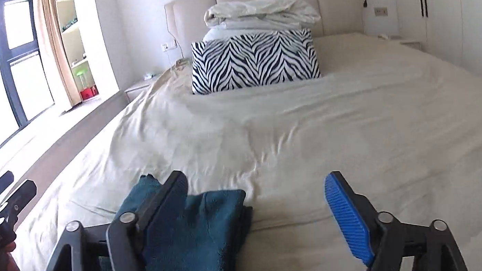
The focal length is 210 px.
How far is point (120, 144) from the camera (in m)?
0.662
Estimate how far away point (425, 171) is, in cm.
31.6
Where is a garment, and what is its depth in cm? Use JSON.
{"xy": [189, 250], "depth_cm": 24.3}
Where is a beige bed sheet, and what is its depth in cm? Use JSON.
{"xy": [419, 135], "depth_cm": 41.4}
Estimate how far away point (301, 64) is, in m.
0.974
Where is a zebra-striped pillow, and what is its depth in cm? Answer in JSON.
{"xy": [268, 57], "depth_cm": 99.7}
